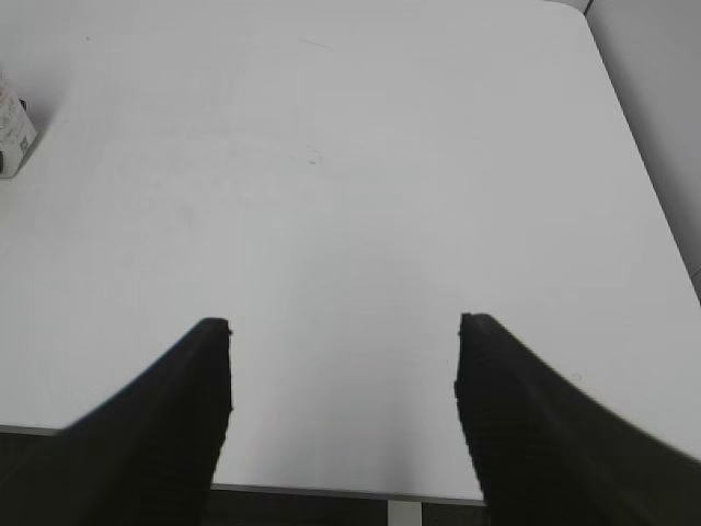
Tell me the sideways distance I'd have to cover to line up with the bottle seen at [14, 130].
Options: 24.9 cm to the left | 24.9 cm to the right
24.9 cm to the left
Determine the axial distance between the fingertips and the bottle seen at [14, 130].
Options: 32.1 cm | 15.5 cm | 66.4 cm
32.1 cm
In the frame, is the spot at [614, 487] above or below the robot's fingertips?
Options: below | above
below
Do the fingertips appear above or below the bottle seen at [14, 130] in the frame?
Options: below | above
below
